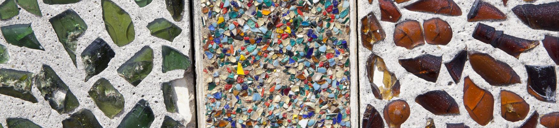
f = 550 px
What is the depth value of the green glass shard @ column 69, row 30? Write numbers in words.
sixty-four centimetres
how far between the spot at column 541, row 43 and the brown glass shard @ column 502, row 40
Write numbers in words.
five centimetres
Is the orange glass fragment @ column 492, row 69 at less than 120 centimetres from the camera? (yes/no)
yes
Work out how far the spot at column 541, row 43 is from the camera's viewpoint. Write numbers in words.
sixty-three centimetres
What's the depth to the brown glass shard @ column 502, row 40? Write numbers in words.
sixty-three centimetres
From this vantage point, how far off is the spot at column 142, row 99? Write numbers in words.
sixty-five centimetres
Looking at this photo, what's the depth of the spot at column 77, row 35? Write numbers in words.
sixty-four centimetres
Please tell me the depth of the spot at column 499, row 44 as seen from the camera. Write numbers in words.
sixty-three centimetres
